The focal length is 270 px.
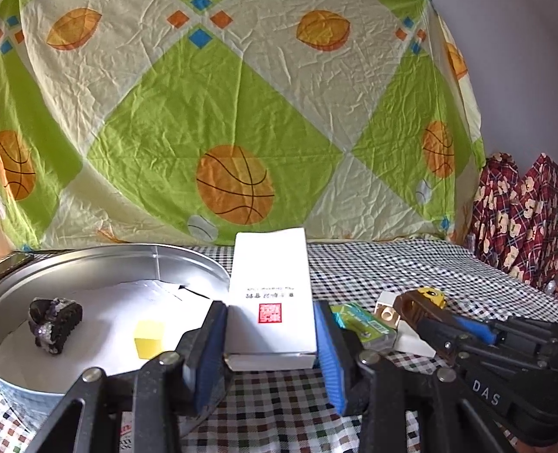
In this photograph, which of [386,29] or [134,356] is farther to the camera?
[386,29]

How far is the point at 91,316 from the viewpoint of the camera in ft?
0.768

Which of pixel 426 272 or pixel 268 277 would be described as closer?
pixel 268 277

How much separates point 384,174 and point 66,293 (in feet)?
2.170

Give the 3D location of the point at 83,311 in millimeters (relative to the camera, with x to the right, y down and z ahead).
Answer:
(-231, 98, 239)

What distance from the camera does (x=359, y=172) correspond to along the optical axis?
572 mm

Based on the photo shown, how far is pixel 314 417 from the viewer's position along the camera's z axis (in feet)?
0.507

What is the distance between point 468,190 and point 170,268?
88.2 centimetres

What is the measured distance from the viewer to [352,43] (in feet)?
1.640

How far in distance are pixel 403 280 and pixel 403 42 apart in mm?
621

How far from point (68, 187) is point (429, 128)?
34.74 inches

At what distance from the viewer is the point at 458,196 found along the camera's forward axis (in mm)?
697

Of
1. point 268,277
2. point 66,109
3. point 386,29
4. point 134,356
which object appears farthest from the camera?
point 386,29

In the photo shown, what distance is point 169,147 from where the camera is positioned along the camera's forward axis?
0.452 metres

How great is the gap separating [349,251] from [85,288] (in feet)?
1.646

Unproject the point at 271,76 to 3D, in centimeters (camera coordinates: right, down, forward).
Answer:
(-1.3, -30.3, 47.2)

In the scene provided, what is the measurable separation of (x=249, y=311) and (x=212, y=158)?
41.7cm

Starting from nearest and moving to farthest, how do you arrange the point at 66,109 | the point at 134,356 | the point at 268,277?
the point at 268,277 → the point at 134,356 → the point at 66,109

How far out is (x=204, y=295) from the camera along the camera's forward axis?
0.304 metres

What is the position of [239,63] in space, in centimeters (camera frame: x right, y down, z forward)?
(-7.5, -32.5, 44.9)

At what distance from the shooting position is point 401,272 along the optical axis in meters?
0.449

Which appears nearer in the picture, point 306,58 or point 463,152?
point 306,58

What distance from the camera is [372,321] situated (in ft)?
0.813
